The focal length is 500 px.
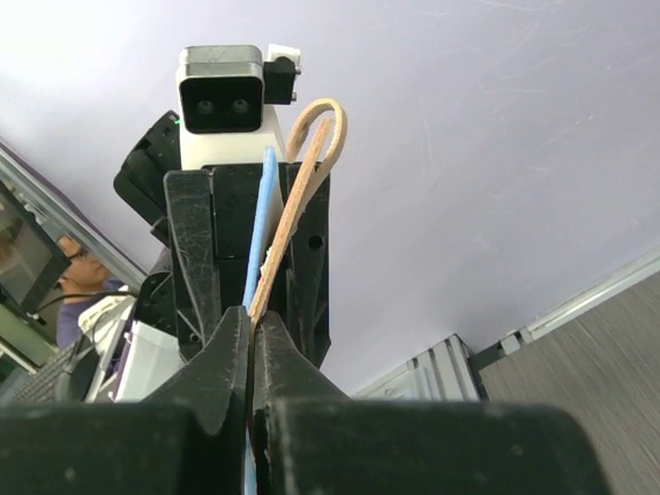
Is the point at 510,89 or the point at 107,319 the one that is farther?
the point at 107,319

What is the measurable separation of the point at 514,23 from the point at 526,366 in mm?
406

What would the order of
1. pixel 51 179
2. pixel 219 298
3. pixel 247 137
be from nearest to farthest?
pixel 219 298, pixel 247 137, pixel 51 179

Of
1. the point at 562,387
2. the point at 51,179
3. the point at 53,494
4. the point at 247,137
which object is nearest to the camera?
the point at 53,494

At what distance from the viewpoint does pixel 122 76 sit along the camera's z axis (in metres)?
0.614

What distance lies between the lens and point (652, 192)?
2.251 ft

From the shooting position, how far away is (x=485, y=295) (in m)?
0.764

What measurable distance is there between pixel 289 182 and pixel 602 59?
52.1 cm

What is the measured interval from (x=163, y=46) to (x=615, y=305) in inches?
24.69

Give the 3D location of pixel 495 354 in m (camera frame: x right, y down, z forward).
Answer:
(0.229, 0.151, 0.731)

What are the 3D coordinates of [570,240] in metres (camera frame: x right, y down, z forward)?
(0.320, -0.009, 0.719)

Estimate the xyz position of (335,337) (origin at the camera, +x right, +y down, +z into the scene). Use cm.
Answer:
(0.6, 14.4, 80.7)

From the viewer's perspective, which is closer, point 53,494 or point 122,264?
point 53,494

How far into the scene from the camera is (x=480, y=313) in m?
0.777

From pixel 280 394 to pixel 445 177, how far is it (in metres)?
0.630

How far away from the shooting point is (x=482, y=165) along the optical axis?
2.212 ft

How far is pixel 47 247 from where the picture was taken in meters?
0.555

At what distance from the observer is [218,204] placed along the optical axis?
24.9cm

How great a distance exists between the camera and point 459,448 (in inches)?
1.32

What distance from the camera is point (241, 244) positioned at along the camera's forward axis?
0.828 ft

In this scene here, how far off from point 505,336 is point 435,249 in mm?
183

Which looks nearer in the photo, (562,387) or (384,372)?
(562,387)

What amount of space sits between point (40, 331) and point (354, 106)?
13.483ft
